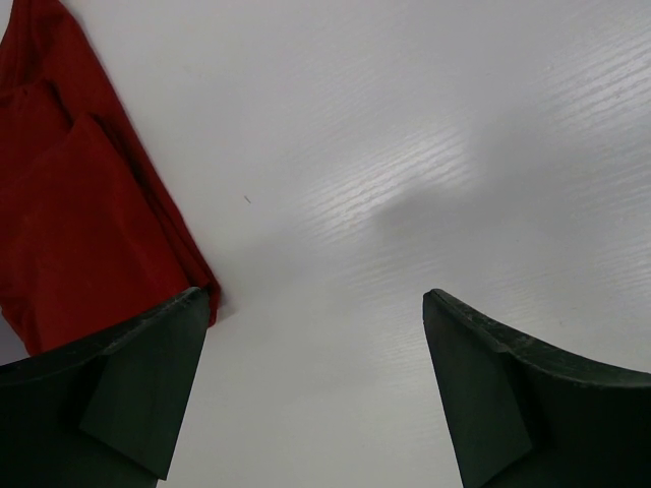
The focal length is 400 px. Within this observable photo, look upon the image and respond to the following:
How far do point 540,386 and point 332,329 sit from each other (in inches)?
8.77

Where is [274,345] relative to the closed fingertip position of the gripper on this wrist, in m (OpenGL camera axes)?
(-0.036, -0.057, -0.156)

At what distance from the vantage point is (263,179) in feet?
0.92

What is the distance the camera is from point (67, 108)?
1.042 ft

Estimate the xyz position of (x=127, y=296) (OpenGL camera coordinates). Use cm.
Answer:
(-15.8, -3.7, -31.2)

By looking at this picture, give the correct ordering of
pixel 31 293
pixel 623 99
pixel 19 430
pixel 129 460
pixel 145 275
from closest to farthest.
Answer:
pixel 19 430 < pixel 129 460 < pixel 623 99 < pixel 145 275 < pixel 31 293

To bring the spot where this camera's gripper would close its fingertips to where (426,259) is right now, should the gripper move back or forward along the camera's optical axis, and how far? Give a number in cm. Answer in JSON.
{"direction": "forward", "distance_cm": 10.0}

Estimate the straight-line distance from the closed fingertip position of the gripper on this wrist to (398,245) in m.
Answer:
0.12

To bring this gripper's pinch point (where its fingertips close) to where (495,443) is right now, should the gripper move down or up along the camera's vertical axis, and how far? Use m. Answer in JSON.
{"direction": "down", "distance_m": 0.026}

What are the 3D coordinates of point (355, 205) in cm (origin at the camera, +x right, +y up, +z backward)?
(1.8, 2.9, -26.0)

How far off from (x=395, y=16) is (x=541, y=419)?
22.9 centimetres

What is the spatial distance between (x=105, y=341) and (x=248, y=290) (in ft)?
0.69

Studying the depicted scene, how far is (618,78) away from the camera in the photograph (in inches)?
7.73

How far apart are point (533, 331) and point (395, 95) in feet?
0.54

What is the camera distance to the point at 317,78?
0.25m

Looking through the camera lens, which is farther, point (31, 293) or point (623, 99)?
point (31, 293)

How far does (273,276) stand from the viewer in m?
0.29

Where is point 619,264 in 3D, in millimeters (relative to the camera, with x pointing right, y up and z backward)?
(157, -8, -212)

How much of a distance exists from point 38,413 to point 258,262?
0.758 feet

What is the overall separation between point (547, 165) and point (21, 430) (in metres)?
0.24

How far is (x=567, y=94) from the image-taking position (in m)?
0.20

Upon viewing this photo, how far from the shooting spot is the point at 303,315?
29.1 cm

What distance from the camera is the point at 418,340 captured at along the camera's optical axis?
26.3 centimetres

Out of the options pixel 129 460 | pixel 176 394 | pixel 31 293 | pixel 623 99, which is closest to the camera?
pixel 129 460

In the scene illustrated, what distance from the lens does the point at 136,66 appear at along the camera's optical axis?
11.72 inches

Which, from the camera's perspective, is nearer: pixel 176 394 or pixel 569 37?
pixel 176 394
